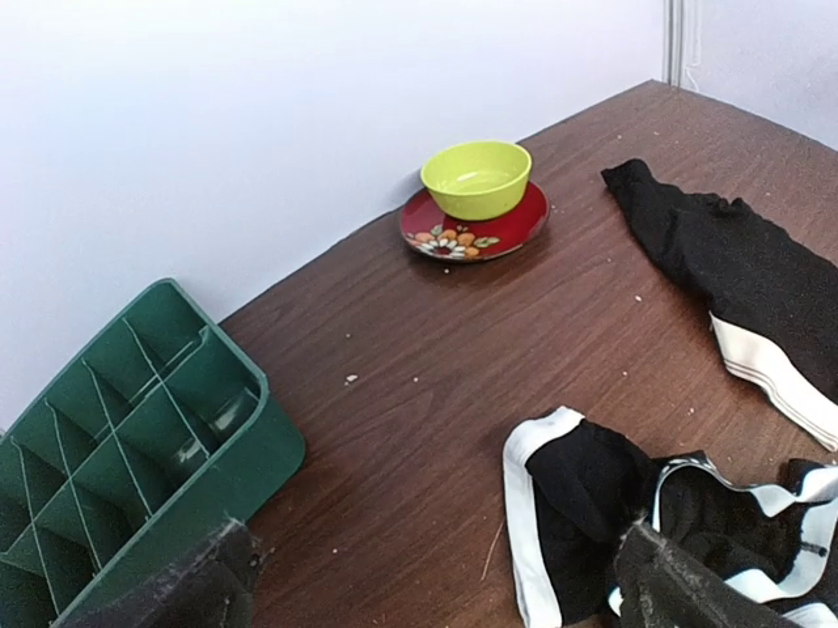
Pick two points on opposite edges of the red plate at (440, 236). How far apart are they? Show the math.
True span ≈ 14.8 cm
Opposite edges: (401, 229), (546, 218)
Apparent span = √((546 - 401)² + (229 - 218)²) = 145 px
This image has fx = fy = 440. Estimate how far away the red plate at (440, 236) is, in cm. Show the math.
Distance from the camera = focal length × true span / apparent span = 440 × 14.8 / 145 = 44.9 cm
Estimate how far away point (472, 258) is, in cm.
39.7
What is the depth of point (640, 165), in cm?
41.2
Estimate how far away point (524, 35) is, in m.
0.476
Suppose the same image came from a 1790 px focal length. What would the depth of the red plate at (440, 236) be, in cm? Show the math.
Distance from the camera = focal length × true span / apparent span = 1790 × 14.8 / 145 = 182.7 cm
